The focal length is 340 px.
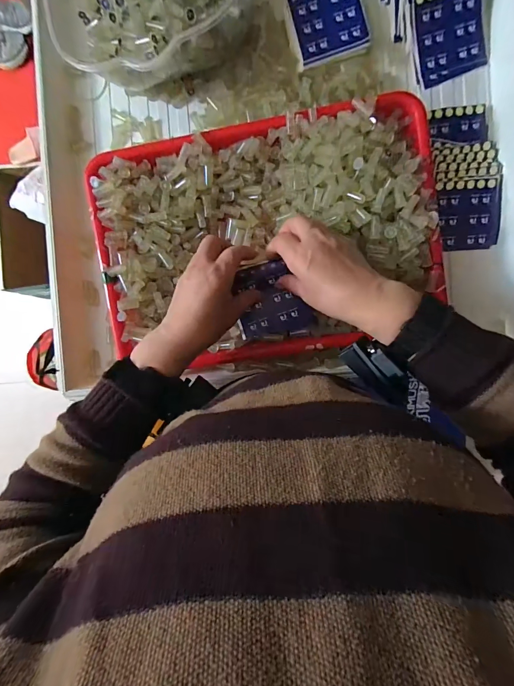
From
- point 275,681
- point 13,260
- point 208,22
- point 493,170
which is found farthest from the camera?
point 13,260

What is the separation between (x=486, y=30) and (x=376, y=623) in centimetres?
59.0

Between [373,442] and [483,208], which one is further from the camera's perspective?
[483,208]

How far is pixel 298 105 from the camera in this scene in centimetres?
39.2

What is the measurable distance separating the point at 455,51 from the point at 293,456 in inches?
19.85

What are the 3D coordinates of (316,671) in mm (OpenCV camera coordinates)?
(22, 123, 128)

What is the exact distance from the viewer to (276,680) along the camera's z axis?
127mm

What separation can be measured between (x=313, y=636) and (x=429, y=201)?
40.1cm

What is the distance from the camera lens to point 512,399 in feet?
0.868

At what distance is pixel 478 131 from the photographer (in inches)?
15.91

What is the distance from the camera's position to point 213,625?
0.141 m

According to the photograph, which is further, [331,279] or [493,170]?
[493,170]

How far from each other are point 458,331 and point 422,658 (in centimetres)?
23.5

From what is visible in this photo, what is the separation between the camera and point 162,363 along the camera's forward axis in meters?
0.321

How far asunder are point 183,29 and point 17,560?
494 mm

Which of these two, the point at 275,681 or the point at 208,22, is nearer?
the point at 275,681

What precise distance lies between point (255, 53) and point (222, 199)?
19.0 cm

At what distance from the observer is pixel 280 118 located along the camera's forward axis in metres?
0.373

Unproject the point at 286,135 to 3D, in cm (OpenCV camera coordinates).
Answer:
(3.3, -23.0, 37.8)

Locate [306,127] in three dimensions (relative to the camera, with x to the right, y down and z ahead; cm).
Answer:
(5.4, -23.6, 37.3)

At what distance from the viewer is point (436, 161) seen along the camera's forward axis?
15.85 inches

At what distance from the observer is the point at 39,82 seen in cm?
43.4

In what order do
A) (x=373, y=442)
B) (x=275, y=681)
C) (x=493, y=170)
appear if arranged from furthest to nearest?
(x=493, y=170)
(x=373, y=442)
(x=275, y=681)
